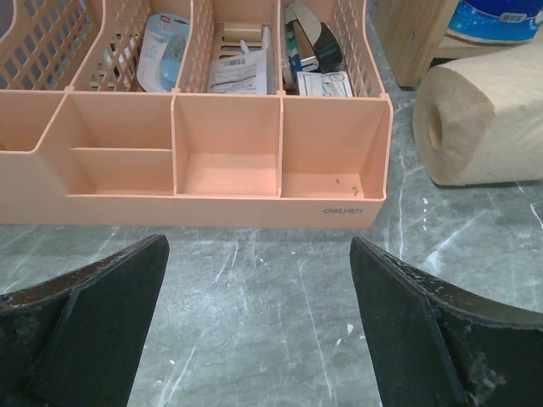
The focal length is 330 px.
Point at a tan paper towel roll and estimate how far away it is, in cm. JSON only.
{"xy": [478, 119], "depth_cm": 25.3}
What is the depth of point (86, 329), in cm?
6.6
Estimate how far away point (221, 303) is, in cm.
24.5
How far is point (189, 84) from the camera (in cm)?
29.5
